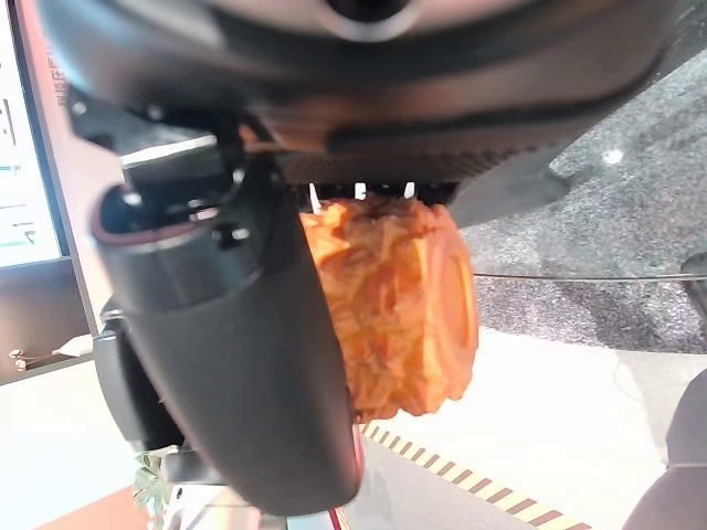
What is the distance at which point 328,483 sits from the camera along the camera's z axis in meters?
0.073

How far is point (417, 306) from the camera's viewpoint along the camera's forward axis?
10.1cm

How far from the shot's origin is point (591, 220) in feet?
1.705

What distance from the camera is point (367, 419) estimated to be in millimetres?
103

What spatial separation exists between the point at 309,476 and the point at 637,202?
601 mm

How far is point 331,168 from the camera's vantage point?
65 mm

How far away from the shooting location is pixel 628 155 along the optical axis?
0.469 meters

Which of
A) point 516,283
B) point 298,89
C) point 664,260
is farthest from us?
point 516,283

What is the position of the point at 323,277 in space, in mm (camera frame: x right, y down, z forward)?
(-9, 1, 106)

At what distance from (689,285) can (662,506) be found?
1.240 ft

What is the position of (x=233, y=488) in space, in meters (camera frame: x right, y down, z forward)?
(-0.024, 0.044, 0.068)

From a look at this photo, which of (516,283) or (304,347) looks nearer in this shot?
(304,347)

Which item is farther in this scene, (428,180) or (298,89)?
(428,180)

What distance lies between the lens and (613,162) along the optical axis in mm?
484

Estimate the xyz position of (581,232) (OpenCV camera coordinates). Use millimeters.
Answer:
(376, -70, 534)

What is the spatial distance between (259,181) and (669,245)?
61.1 cm

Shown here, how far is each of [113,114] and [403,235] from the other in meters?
0.081

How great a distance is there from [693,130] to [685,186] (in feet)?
0.227

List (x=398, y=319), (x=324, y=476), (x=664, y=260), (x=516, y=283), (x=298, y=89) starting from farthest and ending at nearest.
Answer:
(x=516, y=283) → (x=664, y=260) → (x=398, y=319) → (x=324, y=476) → (x=298, y=89)

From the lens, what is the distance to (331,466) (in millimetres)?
72

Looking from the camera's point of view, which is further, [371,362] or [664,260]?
[664,260]

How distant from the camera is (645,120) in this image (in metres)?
0.448

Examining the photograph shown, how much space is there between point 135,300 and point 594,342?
69.5 centimetres
